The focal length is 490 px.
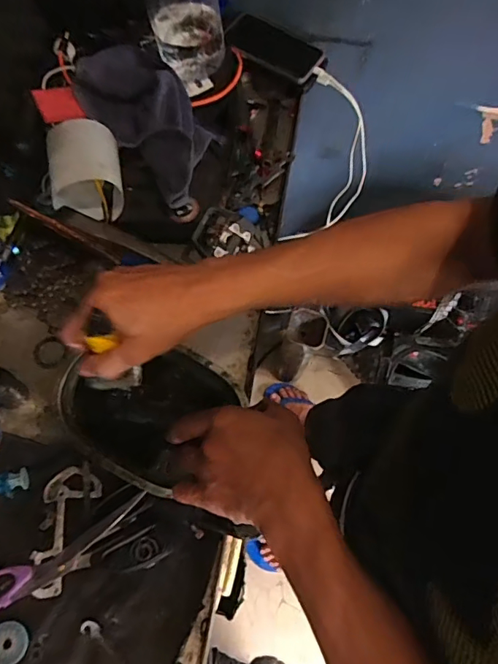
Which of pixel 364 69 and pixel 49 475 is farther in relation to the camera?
pixel 364 69

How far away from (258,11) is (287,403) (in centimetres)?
93.2

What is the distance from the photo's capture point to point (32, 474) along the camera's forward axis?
54.1 centimetres

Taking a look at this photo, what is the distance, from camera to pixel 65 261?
0.638 meters

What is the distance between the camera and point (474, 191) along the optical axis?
3.388 ft

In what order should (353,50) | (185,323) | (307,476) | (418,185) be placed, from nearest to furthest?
(307,476), (185,323), (353,50), (418,185)

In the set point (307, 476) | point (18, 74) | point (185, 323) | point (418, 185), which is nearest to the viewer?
point (307, 476)

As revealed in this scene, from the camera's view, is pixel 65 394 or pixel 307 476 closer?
pixel 307 476

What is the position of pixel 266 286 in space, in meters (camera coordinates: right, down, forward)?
(0.015, -0.038, 0.407)

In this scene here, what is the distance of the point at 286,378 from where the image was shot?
1.429m

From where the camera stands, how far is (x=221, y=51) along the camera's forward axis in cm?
70.5

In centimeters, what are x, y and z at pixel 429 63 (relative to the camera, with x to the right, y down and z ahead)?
(30.8, -45.6, 82.3)

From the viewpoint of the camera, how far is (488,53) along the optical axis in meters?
0.796

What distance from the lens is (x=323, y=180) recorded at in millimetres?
1100

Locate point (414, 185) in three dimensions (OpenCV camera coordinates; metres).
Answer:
(0.368, -0.326, 1.073)

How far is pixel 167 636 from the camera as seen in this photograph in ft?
1.538

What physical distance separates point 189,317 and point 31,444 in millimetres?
278

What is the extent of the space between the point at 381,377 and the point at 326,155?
57.8 cm

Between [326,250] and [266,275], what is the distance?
0.054 meters

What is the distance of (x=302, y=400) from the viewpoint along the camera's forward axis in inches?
54.78

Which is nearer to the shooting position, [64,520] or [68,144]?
[64,520]

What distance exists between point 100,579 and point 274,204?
504 mm

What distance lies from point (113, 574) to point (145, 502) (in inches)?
2.83
